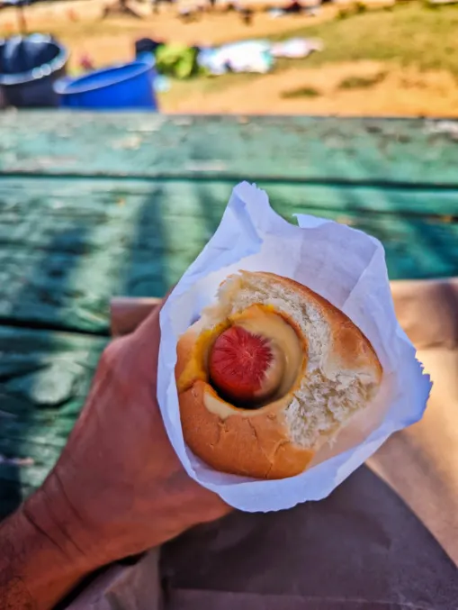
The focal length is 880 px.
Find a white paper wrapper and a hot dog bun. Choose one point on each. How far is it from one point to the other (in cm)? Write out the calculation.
White paper wrapper: at (336, 282), depth ≈ 31.9 cm
Hot dog bun: at (300, 386), depth ≈ 29.7 cm
Gap in the image plane ≈ 3.9 cm
Depth gap = 31.9 - 29.7 = 2.2 cm
Distance = sqrt(gap in the image plane^2 + depth gap^2) = sqrt(3.9^2 + 2.2^2) = 4.5 cm
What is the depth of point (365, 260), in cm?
30.5
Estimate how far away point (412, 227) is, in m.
0.445
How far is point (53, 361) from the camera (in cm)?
38.9
